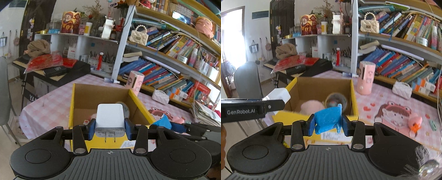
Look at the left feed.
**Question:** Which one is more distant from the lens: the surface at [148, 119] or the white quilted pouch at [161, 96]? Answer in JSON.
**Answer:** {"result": "white quilted pouch at [161, 96]"}

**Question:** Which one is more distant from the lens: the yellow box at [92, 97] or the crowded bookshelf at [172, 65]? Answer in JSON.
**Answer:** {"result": "crowded bookshelf"}

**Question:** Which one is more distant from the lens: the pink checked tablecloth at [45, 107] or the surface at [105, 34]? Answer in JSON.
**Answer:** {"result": "surface at [105, 34]"}

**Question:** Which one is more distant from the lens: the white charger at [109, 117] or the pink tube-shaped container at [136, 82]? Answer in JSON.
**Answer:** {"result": "pink tube-shaped container"}

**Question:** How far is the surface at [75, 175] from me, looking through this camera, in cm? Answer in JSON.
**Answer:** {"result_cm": 3.8}

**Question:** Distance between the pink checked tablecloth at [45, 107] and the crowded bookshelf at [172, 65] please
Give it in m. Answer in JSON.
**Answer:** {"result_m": 0.899}

